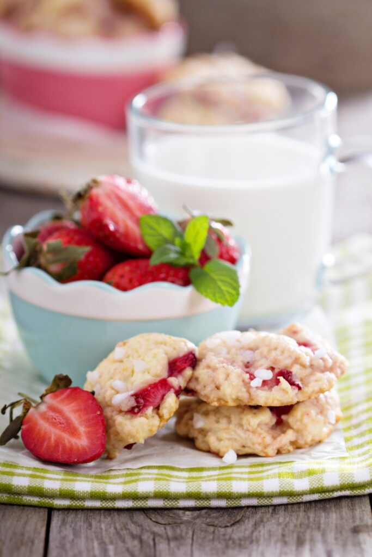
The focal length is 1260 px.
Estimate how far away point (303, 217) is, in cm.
54.2
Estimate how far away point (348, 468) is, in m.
0.42
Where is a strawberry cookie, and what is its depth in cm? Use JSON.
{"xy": [258, 426], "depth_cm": 42.7}
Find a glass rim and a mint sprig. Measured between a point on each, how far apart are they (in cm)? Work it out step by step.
Glass rim: pixel (236, 127), depth ~ 52.2 cm
Mint sprig: pixel (189, 255), depth ~ 46.2 cm
Offset in the image plane ~ 5.8 cm
Depth offset = 52.2 - 46.2 = 6.0 cm
Total distance = sqrt(offset in the image plane**2 + depth offset**2) = sqrt(5.8**2 + 6.0**2) = 8.3 cm
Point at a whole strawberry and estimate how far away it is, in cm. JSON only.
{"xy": [67, 255], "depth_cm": 46.1}
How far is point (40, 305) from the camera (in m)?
0.47
